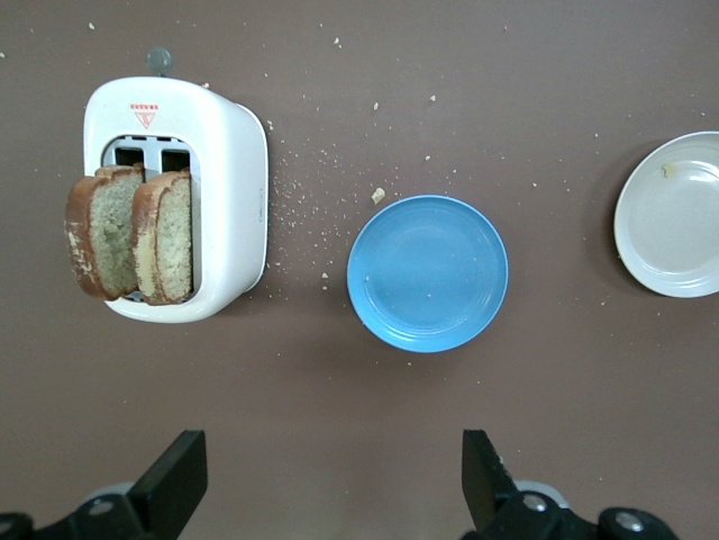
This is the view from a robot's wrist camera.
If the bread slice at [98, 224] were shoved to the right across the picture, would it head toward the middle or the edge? The middle
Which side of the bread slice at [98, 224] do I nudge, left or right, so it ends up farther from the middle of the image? Right
